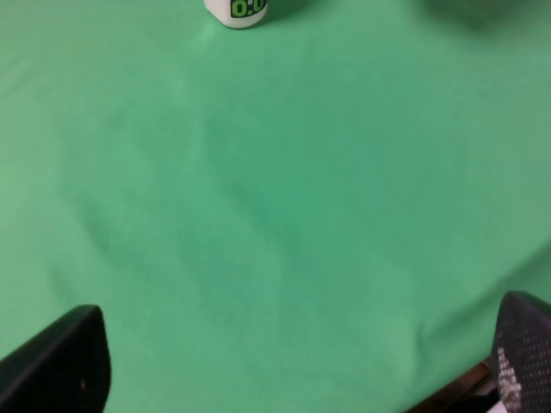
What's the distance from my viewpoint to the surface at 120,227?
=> 37.5 cm
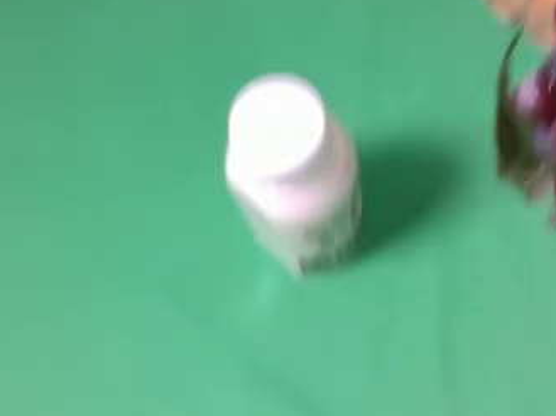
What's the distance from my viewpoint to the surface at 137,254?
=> 55.1 cm
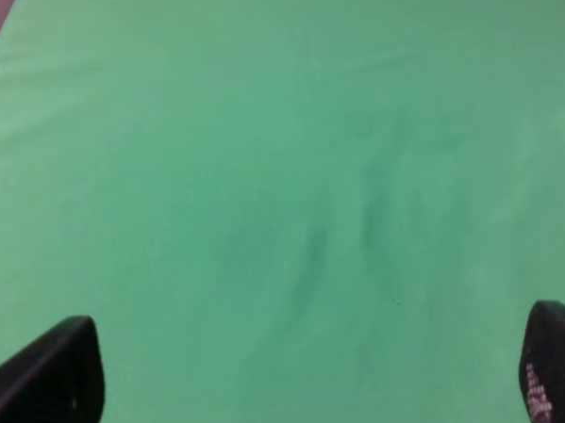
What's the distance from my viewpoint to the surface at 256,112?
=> 44.2 cm
